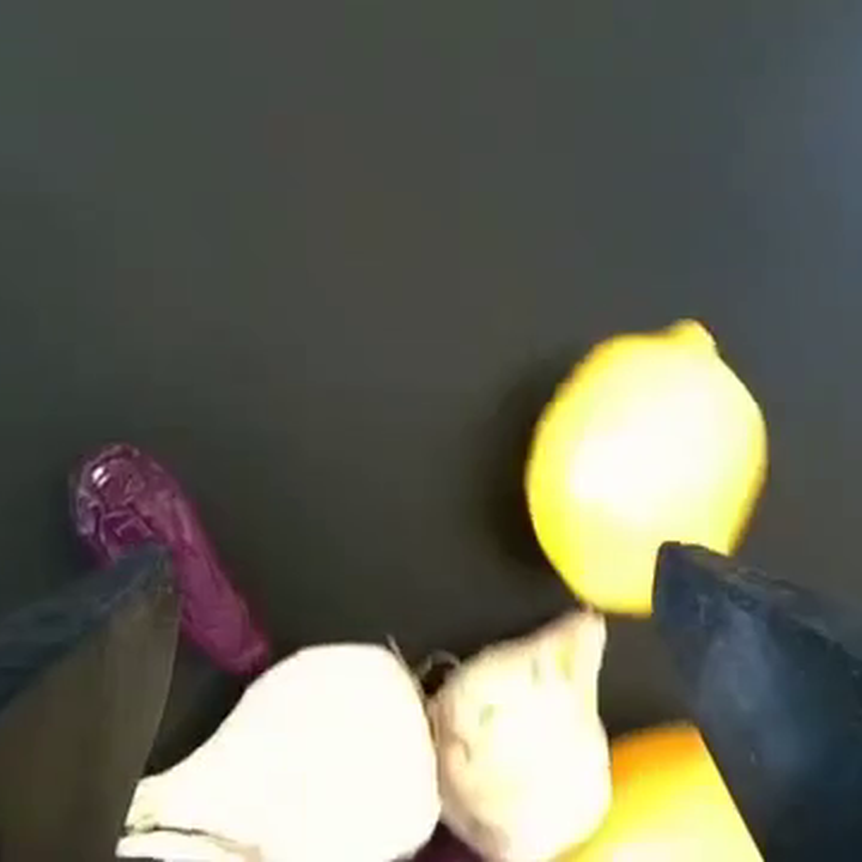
To swap the places of the purple eggplant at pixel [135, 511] and the lemon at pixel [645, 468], which way in the image must the purple eggplant move, left or right?
=> right
Drag the purple eggplant horizontally toward the nearest side edge of the frame. Which of its sides is at the back, left or right?
=> right
A hand reaching in from which edge of the photo is more likely to knock the lemon, left or right?
=> right
